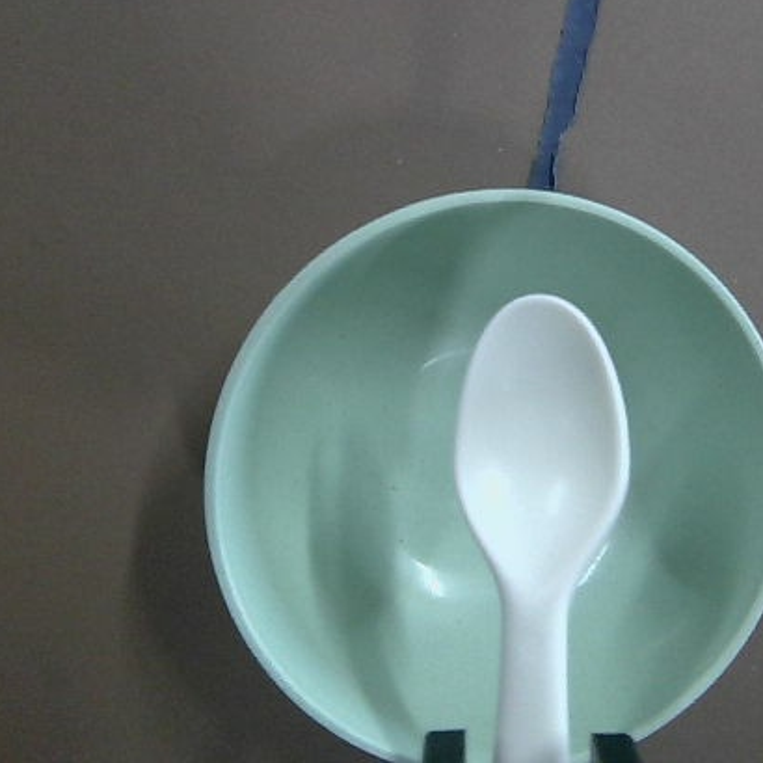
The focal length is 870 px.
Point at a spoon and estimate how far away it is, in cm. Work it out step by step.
Pixel: (540, 428)
Opposite edges: (473, 528), (609, 528)
Span in pixels = 609 − 473 = 136 px
Real span ≈ 2.6 cm
Distance = focal length × real span / span in pixels = 870 × 2.6 / 136 = 16.6 cm
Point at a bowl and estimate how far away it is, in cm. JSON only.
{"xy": [354, 581], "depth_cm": 23.0}
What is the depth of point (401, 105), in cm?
24.5
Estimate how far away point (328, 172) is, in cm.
24.4
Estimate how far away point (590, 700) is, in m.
0.218
